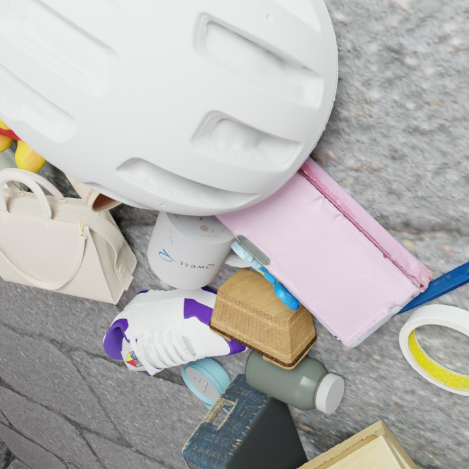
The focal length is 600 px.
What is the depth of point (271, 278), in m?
0.574
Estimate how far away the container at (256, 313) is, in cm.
65.7
